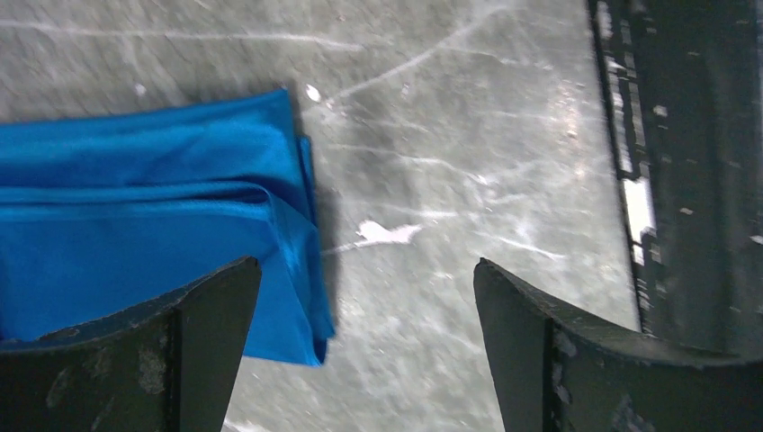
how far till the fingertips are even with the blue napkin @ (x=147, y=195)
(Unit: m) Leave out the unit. 0.065
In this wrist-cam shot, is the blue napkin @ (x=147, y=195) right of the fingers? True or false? false
